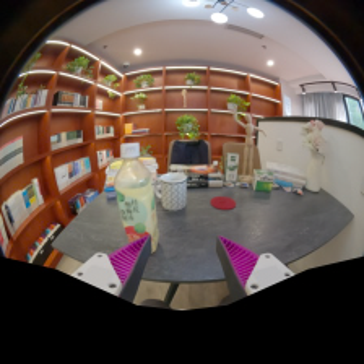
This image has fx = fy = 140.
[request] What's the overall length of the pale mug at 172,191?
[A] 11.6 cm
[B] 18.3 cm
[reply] A
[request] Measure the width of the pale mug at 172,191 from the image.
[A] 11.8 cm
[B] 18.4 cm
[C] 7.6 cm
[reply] C
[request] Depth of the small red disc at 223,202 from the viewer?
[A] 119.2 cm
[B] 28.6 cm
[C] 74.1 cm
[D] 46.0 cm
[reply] D
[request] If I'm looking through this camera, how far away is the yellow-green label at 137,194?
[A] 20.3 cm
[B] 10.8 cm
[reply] A
